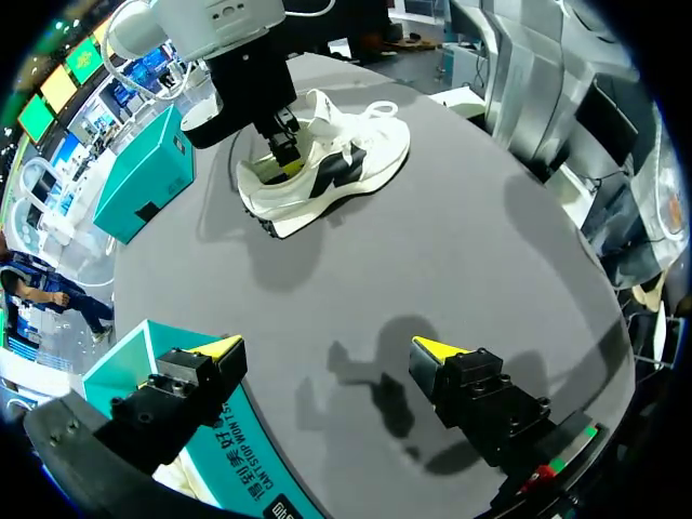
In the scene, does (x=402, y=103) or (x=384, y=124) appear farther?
(x=402, y=103)

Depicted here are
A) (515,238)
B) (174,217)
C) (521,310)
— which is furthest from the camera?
(174,217)

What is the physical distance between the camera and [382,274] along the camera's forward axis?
29.0cm

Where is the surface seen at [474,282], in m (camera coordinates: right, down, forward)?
(0.179, 0.033, 0.259)

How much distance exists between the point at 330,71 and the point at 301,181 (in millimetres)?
616

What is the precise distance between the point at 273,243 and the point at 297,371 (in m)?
0.190

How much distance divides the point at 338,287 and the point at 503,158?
395mm

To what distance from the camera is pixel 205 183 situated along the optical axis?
1.471 ft

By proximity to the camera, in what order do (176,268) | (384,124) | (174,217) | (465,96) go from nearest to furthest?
1. (384,124)
2. (176,268)
3. (174,217)
4. (465,96)

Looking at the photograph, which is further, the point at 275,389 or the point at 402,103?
the point at 402,103

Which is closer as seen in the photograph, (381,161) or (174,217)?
(381,161)

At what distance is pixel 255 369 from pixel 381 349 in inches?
6.62

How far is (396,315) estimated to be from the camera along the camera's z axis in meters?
0.266

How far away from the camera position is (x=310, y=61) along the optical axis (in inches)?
26.88

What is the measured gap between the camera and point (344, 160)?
289 mm

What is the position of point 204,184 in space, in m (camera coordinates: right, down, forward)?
(-0.305, -0.169, 0.448)

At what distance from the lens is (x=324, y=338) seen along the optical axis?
27.1cm

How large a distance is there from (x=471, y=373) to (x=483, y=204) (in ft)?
1.048

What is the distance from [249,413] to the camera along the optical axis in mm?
230

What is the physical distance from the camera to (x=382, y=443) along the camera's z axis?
20.3 centimetres

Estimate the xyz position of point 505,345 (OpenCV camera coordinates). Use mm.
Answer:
(216, 113, 217)

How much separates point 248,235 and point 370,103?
411mm

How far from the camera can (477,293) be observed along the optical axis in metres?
0.253
